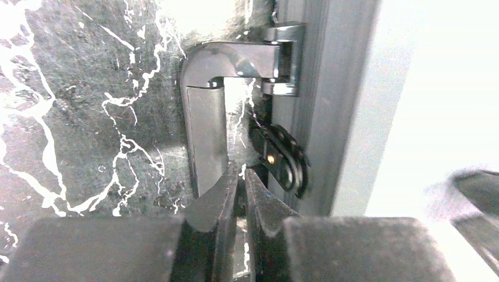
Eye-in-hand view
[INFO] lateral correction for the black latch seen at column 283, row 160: right
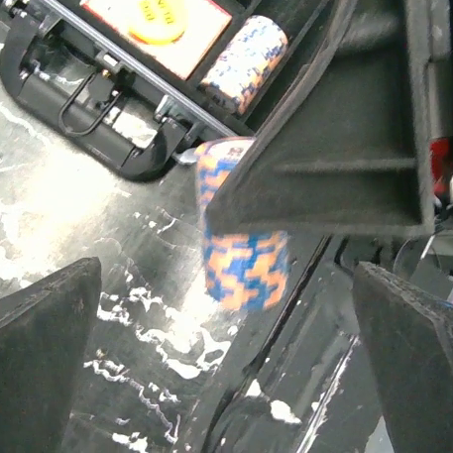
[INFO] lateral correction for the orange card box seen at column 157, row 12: left
